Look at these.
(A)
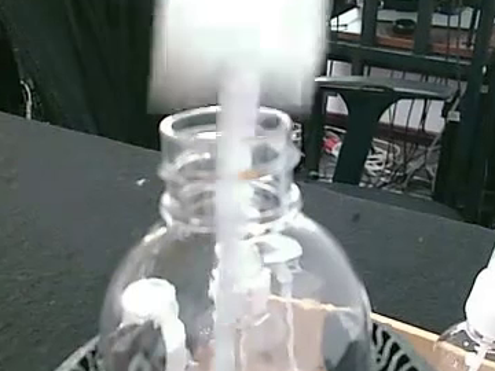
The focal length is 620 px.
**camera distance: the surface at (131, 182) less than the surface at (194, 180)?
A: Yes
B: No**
B

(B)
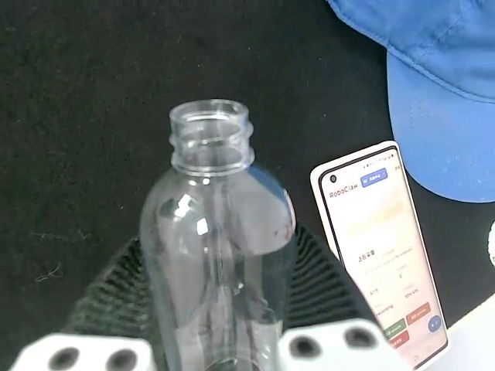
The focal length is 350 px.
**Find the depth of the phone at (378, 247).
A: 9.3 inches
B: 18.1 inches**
A

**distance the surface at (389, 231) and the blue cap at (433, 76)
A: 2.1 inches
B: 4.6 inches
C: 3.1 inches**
B

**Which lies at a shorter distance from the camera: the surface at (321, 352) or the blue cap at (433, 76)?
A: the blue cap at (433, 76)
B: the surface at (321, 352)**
B

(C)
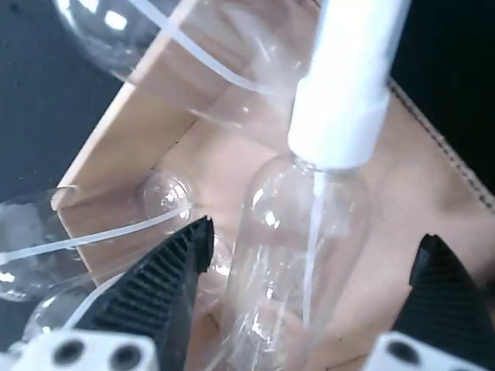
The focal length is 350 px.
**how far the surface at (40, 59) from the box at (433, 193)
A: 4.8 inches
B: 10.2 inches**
B

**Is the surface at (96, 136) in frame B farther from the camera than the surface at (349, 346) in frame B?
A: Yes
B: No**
A

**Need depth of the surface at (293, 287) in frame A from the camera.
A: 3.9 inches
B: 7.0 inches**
A

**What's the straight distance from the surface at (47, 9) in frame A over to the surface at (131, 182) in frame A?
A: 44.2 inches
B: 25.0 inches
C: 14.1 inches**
C

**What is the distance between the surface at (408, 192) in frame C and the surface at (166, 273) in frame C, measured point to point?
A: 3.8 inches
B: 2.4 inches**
A

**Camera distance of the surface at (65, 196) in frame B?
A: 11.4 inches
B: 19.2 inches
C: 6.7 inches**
C

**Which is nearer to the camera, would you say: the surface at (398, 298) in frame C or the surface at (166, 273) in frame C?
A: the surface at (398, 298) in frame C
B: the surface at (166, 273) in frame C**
B

